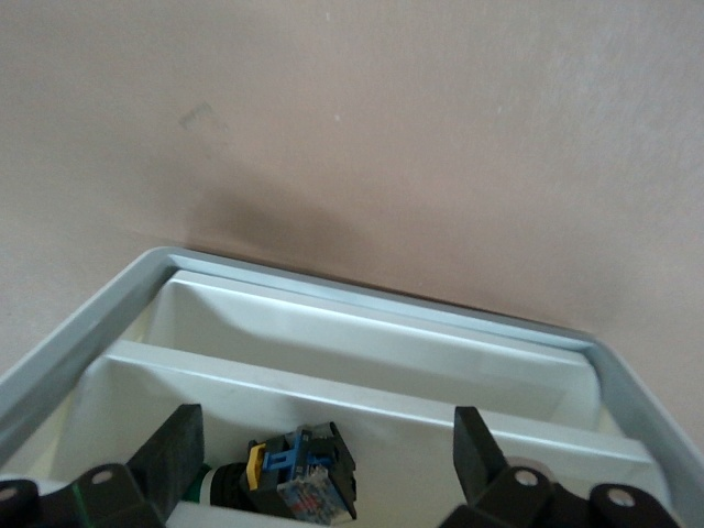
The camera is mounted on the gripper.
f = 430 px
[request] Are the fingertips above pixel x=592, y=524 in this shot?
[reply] yes
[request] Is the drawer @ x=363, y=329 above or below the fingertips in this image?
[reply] above
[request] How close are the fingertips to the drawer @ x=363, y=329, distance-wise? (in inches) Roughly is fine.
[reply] 3 in
